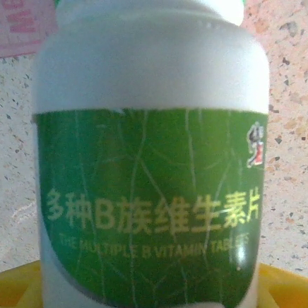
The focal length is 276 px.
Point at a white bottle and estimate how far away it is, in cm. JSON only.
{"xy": [150, 177], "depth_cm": 4.6}
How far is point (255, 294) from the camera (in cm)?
6.0
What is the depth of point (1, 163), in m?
0.191
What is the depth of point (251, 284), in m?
0.059
